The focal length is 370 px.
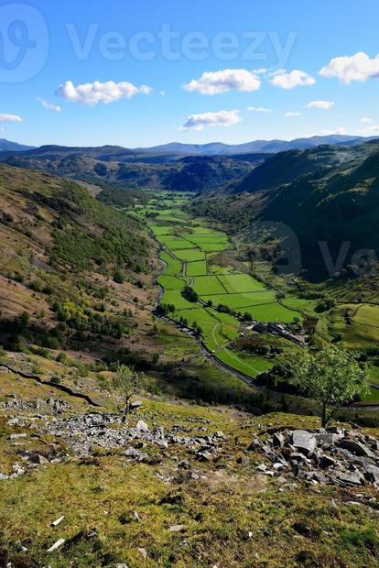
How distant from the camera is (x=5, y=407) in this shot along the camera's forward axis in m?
44.7

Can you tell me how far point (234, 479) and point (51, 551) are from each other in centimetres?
1643

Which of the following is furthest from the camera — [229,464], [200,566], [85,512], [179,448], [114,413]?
[114,413]

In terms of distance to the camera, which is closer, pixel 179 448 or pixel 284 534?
pixel 284 534

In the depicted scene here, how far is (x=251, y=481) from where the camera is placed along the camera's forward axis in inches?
1229

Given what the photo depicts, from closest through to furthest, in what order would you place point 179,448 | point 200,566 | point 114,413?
point 200,566 < point 179,448 < point 114,413

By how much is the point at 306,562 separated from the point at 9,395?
41731 mm

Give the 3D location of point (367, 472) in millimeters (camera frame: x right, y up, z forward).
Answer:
(15335, -16551, 32719)

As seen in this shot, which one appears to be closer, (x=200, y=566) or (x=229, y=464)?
(x=200, y=566)

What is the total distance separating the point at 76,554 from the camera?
19.6 metres

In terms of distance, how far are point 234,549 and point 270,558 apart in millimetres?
2098

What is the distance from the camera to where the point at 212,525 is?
79.0ft

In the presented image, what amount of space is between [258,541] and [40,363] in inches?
2575

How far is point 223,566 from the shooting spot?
20399 millimetres

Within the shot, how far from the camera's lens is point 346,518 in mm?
24776

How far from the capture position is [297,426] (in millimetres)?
55867

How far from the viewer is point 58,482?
96.9 feet

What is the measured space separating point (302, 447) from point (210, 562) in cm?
1958

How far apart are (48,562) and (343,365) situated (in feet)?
178

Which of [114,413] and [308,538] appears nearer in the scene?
[308,538]

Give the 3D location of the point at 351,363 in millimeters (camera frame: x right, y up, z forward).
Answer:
(27186, -13932, 63533)

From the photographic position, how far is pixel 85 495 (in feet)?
90.6

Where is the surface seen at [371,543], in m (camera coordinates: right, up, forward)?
(10.47, -15.21, 21.98)
